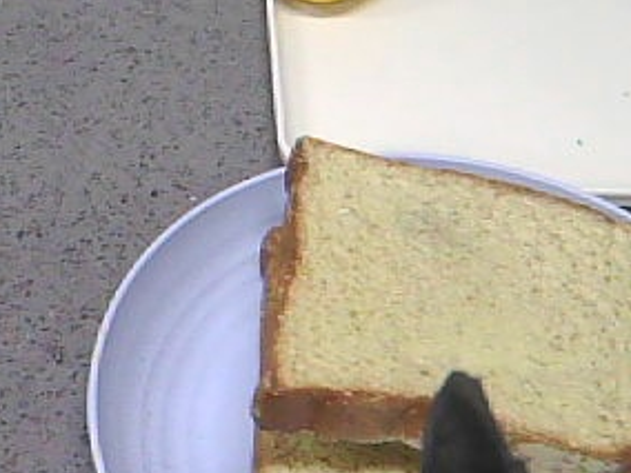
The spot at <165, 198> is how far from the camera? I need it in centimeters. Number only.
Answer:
43.5
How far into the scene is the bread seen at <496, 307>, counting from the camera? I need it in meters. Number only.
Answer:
0.328
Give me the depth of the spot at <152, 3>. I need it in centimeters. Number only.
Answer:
53.5
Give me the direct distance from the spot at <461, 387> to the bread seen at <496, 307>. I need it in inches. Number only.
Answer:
8.3
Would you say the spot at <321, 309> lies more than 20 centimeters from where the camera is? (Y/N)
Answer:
Y
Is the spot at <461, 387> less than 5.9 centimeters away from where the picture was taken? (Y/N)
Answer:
N
